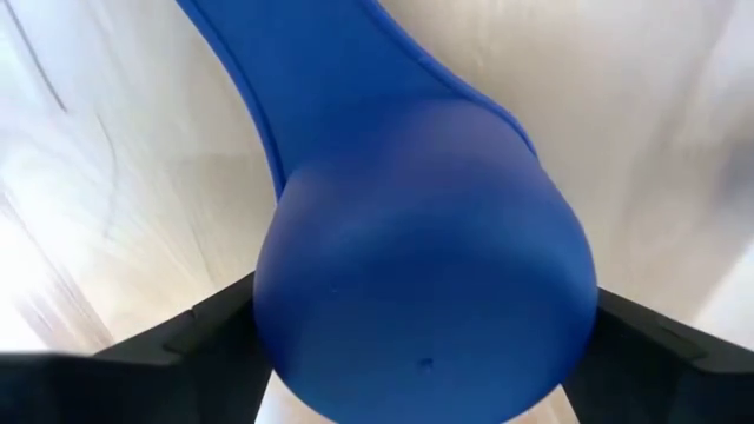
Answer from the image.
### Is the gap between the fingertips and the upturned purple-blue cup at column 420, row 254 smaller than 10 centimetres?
yes

